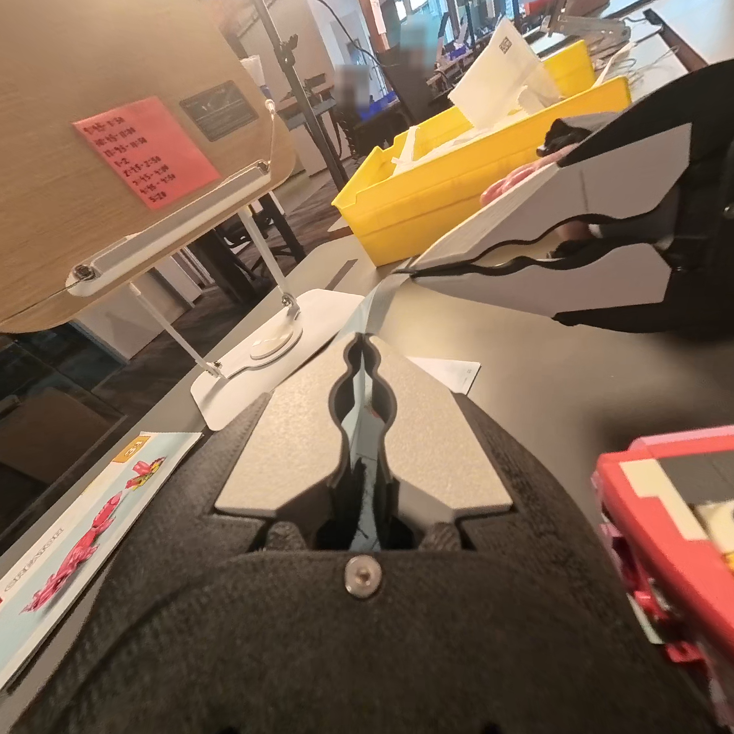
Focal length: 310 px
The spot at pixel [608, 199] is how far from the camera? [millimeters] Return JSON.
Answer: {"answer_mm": 114}
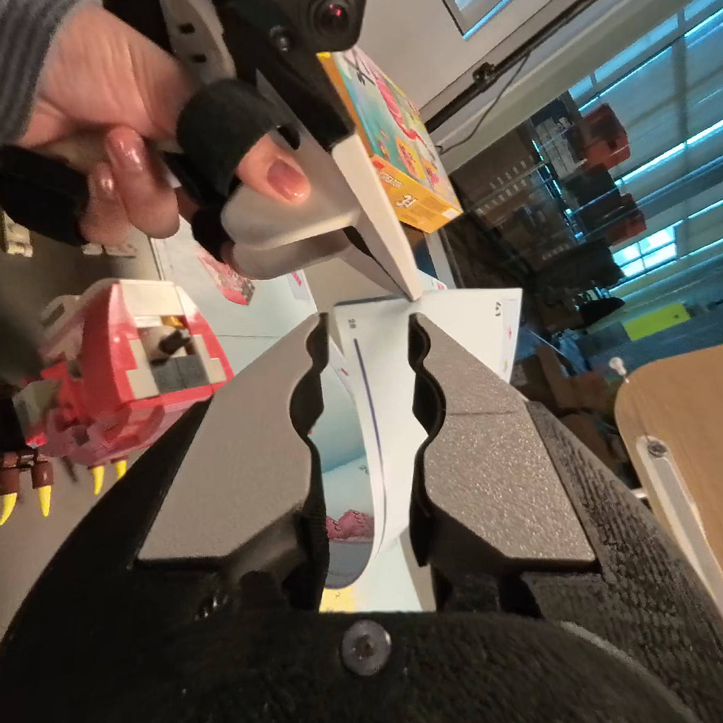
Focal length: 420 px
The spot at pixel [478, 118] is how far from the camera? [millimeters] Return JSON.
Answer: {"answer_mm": 3239}
